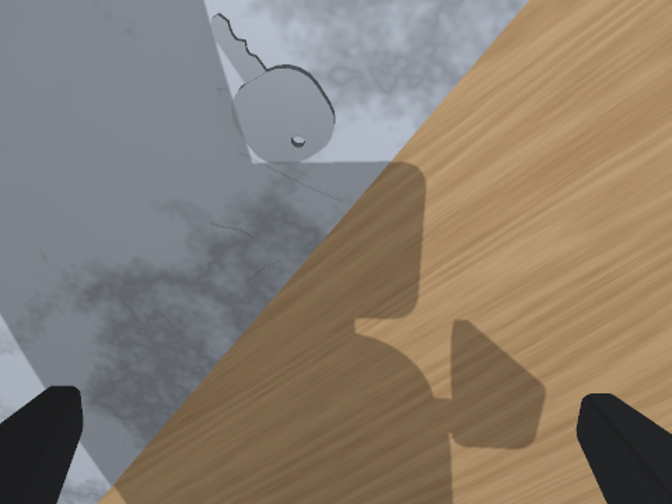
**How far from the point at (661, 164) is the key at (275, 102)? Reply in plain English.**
Somewhere around 108 mm.

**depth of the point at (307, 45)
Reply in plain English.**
About 210 mm.

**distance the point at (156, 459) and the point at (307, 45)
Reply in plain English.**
About 184 mm.

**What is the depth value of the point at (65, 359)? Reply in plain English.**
Its depth is about 283 mm.

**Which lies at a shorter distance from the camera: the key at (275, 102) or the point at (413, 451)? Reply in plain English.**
The key at (275, 102) is in front.

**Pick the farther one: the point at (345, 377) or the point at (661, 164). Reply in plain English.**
It's the point at (345, 377).

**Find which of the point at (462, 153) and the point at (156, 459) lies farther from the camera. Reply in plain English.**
The point at (156, 459) sits farther back.

